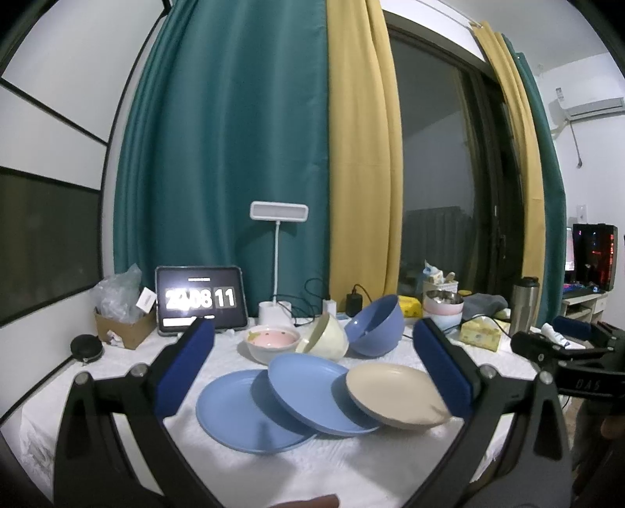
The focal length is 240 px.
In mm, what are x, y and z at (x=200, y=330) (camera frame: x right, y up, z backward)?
(-49, -35, -95)

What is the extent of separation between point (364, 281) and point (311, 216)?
0.837ft

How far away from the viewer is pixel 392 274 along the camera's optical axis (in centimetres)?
72.9

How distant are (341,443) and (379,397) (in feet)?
0.323

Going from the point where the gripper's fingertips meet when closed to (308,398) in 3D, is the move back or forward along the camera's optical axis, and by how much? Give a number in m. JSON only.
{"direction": "forward", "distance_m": 0.157}

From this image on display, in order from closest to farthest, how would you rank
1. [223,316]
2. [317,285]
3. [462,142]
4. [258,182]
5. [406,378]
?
[406,378] → [223,316] → [258,182] → [317,285] → [462,142]

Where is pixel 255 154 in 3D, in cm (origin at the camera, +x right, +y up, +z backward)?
(-15.8, 27.9, -63.1)

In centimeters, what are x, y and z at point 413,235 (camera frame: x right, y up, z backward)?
(53.0, 8.6, -115.3)

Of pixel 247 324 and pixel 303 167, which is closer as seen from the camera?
pixel 247 324

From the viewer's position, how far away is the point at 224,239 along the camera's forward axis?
66.8cm

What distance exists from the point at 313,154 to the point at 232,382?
2.068ft

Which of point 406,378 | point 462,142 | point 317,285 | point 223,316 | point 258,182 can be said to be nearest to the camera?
point 406,378

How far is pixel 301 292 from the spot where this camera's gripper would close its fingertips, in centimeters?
58.4

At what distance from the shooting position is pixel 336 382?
1.143 feet

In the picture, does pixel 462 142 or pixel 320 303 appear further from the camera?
pixel 462 142

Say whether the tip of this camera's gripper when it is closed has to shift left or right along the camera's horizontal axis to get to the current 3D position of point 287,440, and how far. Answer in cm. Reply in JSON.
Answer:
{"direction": "left", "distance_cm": 3.0}

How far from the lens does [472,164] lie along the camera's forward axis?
115.3 cm

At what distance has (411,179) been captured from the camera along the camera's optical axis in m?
1.106

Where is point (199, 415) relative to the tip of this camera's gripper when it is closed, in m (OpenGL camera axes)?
(-0.148, -0.182, -0.108)

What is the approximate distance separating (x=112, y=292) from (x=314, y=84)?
810mm

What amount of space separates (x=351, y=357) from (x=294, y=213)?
378mm

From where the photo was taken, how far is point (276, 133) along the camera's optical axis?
2.039ft

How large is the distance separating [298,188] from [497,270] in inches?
44.08

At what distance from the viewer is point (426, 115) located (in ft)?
3.432

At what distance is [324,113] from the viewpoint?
665 millimetres

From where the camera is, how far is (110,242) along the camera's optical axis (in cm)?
47.2

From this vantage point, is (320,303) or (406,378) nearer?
(406,378)
